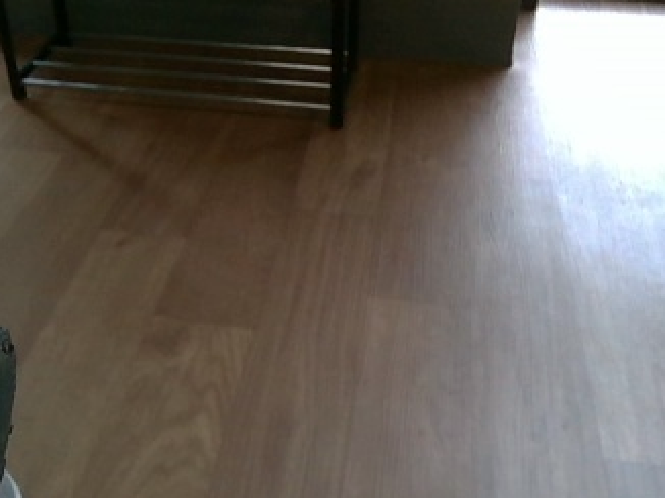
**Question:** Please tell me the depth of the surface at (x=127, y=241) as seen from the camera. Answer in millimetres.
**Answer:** 899

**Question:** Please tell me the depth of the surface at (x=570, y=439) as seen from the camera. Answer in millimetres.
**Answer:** 718

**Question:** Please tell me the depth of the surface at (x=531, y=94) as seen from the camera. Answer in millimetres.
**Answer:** 1223

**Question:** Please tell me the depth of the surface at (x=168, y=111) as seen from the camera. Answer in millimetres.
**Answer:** 1139

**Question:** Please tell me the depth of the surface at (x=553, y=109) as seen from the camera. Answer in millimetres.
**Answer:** 1190

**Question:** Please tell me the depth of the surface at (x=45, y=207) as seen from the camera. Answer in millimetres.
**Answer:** 944

